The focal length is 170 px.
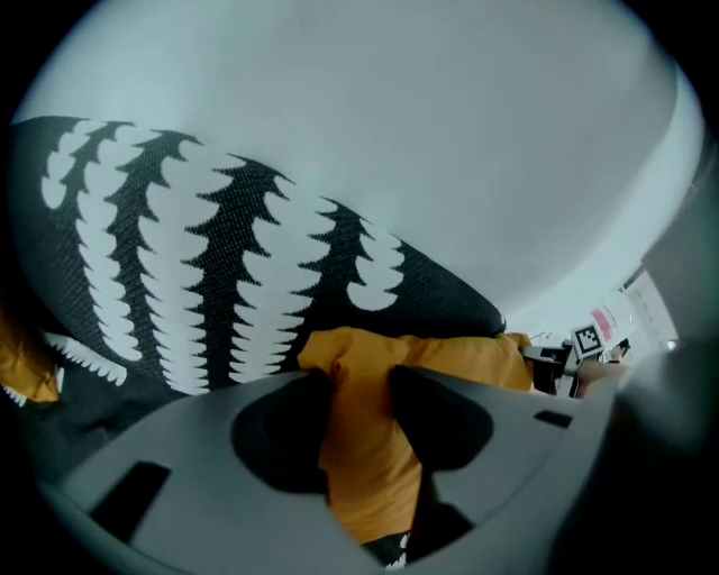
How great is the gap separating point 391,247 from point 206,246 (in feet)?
0.41

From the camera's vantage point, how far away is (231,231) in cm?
7.4

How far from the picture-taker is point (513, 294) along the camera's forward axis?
315mm

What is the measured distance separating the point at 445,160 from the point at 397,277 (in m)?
0.10

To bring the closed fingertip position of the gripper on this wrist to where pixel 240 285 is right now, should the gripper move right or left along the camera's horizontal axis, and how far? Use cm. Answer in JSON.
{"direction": "left", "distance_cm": 7.7}

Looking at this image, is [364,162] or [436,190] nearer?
[364,162]

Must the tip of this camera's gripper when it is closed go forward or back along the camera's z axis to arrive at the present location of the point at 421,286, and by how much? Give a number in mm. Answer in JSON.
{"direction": "forward", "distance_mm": 45}

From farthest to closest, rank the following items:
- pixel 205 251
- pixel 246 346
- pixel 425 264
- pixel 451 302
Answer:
1. pixel 451 302
2. pixel 425 264
3. pixel 246 346
4. pixel 205 251

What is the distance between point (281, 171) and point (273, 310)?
0.320 feet

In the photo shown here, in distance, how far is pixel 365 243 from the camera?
11.9 centimetres

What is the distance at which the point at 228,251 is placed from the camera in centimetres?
7.6

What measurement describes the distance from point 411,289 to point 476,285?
0.19 meters

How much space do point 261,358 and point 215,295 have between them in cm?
7.0

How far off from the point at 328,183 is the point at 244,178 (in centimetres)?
5.9

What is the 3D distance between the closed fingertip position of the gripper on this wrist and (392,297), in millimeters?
56

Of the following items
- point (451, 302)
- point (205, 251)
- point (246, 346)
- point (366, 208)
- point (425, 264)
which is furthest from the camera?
point (451, 302)

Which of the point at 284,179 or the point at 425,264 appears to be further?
the point at 425,264

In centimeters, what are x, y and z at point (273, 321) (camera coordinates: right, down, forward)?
(-5.9, 2.3, 10.7)

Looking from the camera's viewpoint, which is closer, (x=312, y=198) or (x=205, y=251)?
(x=205, y=251)

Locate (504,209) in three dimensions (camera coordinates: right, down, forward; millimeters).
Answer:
(155, -84, 139)

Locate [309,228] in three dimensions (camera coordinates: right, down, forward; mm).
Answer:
(-30, -35, 96)

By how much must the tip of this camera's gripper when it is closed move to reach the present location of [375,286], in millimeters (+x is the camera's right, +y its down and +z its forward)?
(4, -54, 17)

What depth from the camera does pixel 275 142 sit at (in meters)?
0.08

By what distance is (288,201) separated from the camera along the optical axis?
8.9cm

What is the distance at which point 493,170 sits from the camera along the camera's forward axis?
0.349ft

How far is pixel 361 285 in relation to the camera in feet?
0.40

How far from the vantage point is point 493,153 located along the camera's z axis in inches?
3.73
